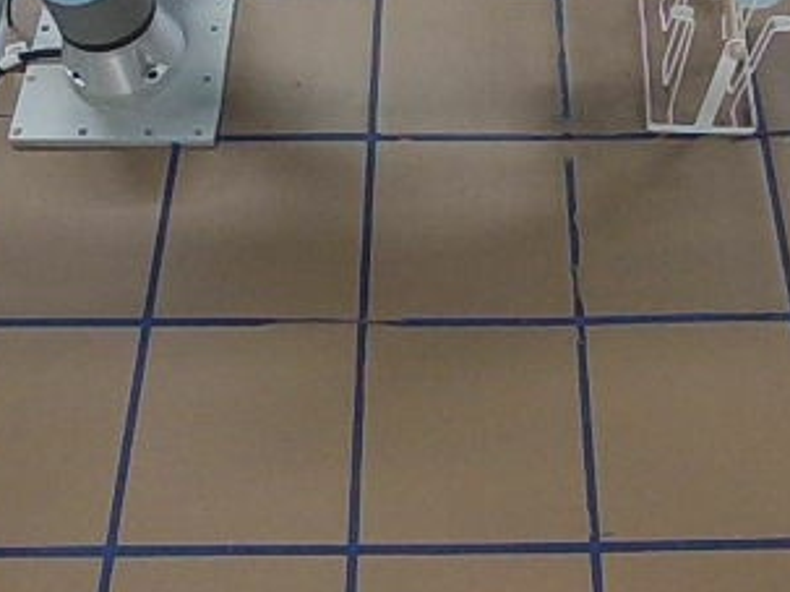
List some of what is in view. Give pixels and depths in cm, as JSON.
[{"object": "white wire cup rack", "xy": [697, 61], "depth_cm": 121.9}]
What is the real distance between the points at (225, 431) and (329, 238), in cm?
24.3
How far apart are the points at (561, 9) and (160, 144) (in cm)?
54.3
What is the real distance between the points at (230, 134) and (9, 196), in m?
0.268
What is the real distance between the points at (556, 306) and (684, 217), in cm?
18.9
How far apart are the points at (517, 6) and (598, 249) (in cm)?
36.5
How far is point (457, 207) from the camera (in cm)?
113.3
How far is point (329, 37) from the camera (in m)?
1.258
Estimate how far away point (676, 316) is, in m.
1.061
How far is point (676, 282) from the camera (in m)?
1.081
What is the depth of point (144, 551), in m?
0.946
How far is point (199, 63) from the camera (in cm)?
121.8
